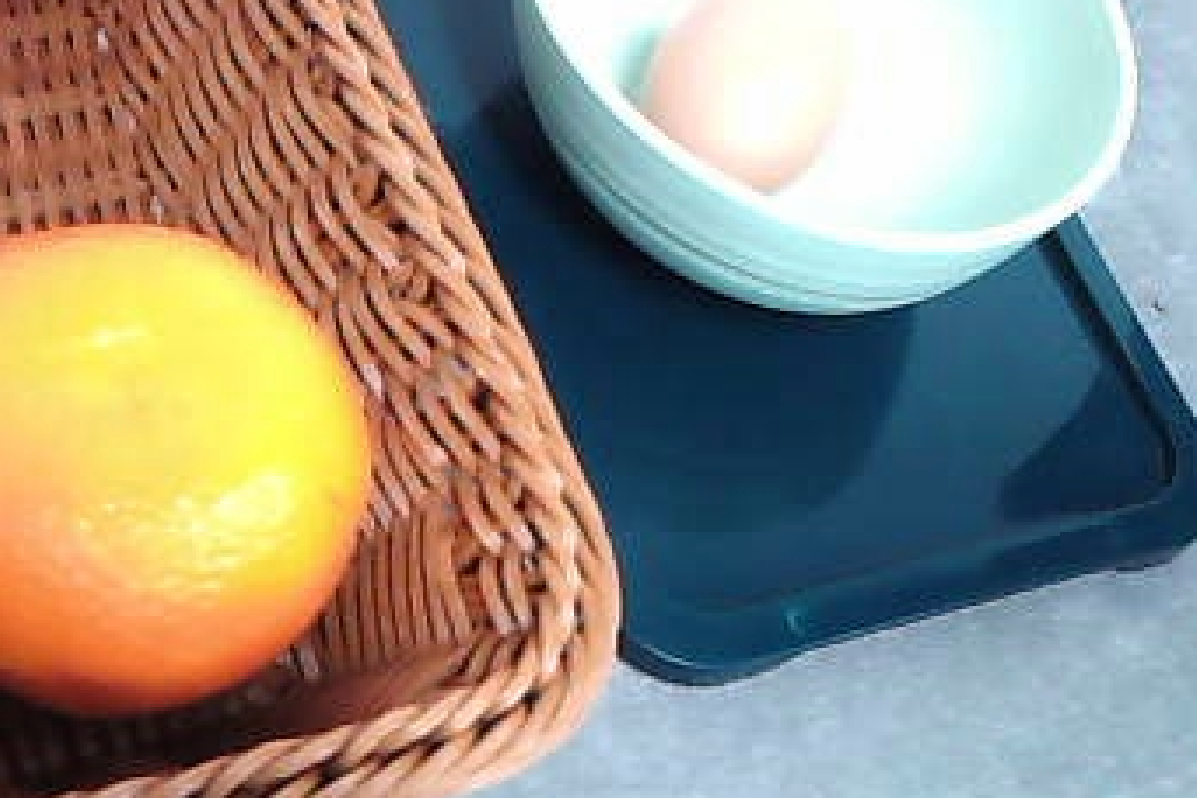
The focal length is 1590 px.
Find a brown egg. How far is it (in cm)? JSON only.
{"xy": [747, 82], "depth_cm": 36.1}
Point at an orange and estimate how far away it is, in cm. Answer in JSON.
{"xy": [110, 439], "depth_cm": 22.3}
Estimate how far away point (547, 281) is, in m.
0.350
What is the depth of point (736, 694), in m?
0.319
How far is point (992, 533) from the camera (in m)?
0.354
